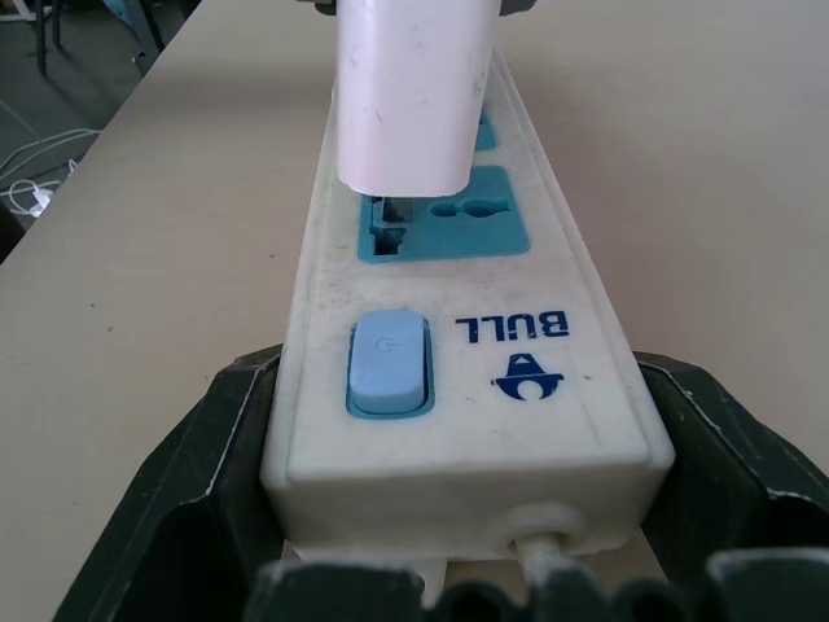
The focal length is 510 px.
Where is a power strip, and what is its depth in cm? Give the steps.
Position in the image: (455, 376)
Endpoints: (271, 417), (598, 275)
Apparent size = sqrt((598 - 271)^2 + (417 - 275)^2) = 357 px
True size: about 5.8 cm
Distance = focal length * true size / apparent size = 510 * 5.8 / 357 = 8.3 cm
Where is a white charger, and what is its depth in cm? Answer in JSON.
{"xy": [411, 91], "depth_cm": 7.3}
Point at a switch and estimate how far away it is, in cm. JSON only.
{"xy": [387, 359], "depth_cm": 7.4}
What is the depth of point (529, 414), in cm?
7.0
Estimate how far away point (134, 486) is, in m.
0.06
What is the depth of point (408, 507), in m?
0.07
